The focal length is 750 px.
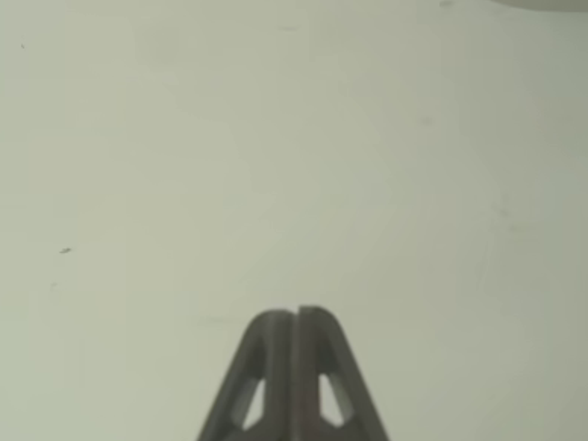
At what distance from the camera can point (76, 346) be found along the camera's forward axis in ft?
1.971

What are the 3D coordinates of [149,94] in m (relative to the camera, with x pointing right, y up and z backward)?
(-0.107, 0.092, -0.576)

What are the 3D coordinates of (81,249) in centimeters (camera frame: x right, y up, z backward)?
(-16.5, -2.3, -58.8)

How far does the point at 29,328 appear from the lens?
1.946 ft

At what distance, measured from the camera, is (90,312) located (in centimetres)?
59.7

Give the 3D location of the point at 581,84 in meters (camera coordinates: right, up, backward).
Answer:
(0.236, 0.111, -0.619)

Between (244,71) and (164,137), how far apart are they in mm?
78

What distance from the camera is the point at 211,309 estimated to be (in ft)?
1.999

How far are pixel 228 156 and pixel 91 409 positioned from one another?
0.238 m

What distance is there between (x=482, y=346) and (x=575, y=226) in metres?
0.131

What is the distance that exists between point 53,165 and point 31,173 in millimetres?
18

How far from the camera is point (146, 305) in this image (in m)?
0.602

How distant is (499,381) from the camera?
65.6cm

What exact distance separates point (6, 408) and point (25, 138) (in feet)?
0.716

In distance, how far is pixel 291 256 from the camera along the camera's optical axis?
2.005ft

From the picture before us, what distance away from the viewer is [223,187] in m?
0.594

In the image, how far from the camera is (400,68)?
1.956 ft
